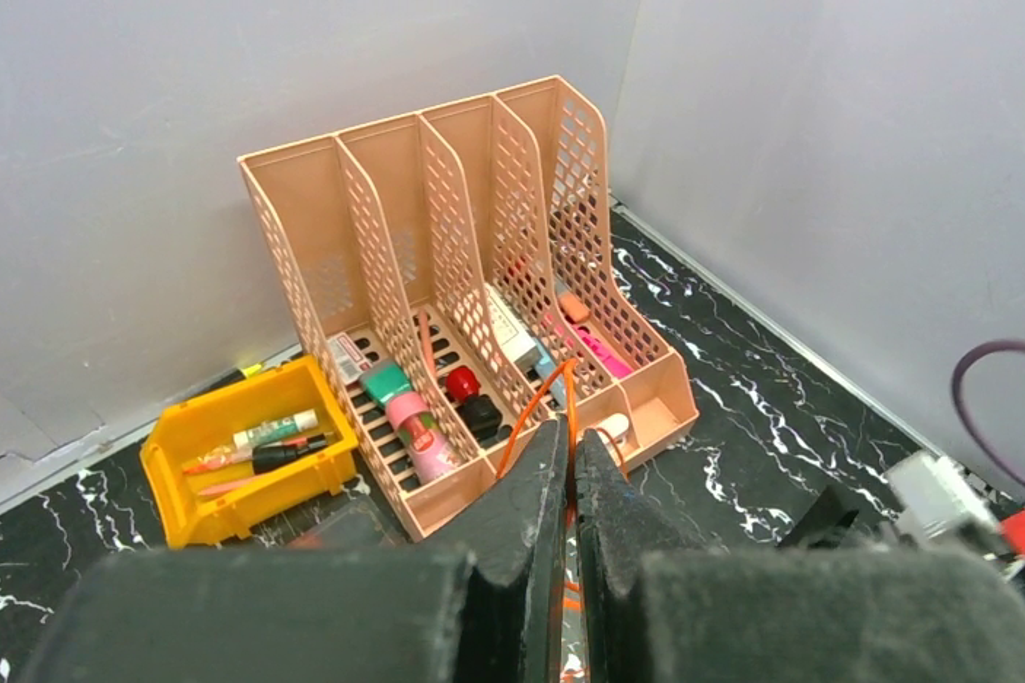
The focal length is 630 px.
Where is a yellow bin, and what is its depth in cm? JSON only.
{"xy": [287, 390], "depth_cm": 64.4}
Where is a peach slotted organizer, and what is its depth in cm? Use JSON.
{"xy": [438, 200], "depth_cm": 63.9}
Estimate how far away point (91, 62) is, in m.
0.44
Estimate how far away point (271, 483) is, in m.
0.56
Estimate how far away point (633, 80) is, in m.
0.88
